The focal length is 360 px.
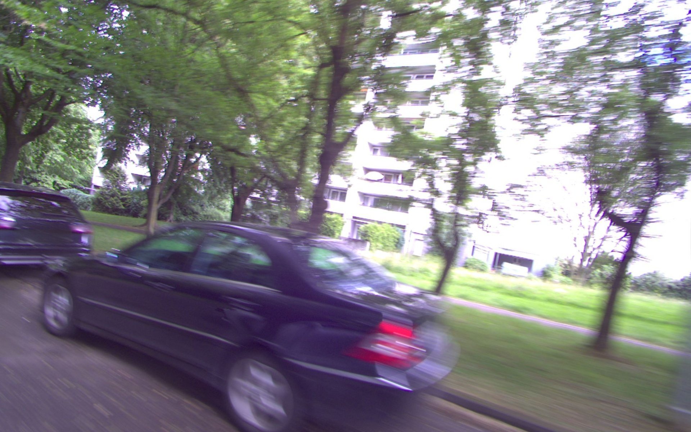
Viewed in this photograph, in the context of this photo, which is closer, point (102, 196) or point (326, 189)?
point (326, 189)

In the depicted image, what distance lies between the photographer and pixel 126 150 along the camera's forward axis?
95.3ft

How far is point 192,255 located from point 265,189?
51.0ft

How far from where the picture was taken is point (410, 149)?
24.9 ft

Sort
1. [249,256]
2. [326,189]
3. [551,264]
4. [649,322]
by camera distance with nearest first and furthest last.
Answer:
[249,256], [326,189], [649,322], [551,264]

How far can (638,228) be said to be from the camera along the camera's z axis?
19.1 ft

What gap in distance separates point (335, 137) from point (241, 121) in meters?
2.20

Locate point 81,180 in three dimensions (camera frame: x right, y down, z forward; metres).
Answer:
(-38.08, -6.27, 50.95)

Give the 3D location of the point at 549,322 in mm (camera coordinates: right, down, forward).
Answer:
(5383, 2480, 9427)

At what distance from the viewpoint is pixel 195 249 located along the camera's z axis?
299cm

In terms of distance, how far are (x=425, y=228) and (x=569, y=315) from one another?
24101mm

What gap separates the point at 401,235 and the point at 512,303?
2186 centimetres

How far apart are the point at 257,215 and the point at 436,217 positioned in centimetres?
1239

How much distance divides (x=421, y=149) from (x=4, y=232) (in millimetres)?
7078

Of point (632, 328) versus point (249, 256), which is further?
point (632, 328)

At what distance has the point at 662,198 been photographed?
6045 mm

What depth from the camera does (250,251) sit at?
277 centimetres

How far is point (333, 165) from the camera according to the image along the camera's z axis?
567 cm

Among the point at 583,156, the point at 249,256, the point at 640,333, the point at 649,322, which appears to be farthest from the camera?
the point at 649,322

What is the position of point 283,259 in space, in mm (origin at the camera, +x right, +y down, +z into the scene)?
(-480, 245, 2674)

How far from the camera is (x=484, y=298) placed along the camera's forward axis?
1168 cm

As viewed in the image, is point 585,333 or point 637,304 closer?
point 585,333

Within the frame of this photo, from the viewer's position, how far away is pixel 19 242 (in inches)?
210
